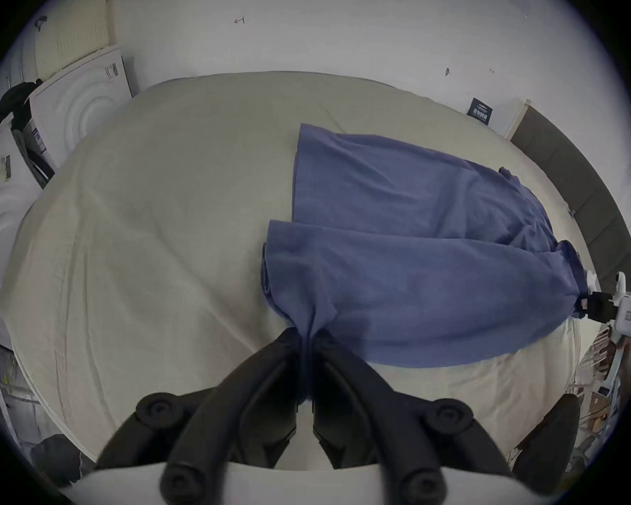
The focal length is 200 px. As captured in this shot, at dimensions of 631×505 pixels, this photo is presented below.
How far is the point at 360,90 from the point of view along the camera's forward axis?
48.0 cm

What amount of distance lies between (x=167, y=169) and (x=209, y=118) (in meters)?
0.157

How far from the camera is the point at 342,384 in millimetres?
66

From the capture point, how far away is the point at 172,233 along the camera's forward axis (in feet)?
0.518

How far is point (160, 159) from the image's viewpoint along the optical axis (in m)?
0.211

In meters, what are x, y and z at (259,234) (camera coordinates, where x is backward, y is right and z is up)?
(-0.168, -0.048, 0.015)

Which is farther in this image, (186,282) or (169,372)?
(186,282)

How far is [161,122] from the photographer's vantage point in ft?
0.916

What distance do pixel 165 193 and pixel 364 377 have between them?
9.86 inches

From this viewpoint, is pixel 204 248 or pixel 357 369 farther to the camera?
pixel 204 248

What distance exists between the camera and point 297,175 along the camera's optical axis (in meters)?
0.211

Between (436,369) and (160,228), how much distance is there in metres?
0.307

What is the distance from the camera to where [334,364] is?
7.7 centimetres

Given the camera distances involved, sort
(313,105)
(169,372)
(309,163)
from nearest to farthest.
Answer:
1. (169,372)
2. (309,163)
3. (313,105)

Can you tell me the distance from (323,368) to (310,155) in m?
0.227

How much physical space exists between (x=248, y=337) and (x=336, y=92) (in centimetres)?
57.6

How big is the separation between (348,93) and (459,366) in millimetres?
622

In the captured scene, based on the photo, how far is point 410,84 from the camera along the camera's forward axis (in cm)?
66.1

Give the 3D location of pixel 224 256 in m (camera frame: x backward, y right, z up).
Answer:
(-0.154, -0.075, -0.004)

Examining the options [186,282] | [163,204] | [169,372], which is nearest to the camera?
[169,372]

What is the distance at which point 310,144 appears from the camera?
23.4cm

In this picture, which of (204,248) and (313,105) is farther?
(313,105)

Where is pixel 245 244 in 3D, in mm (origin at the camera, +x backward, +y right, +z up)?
(-162, -59, 7)
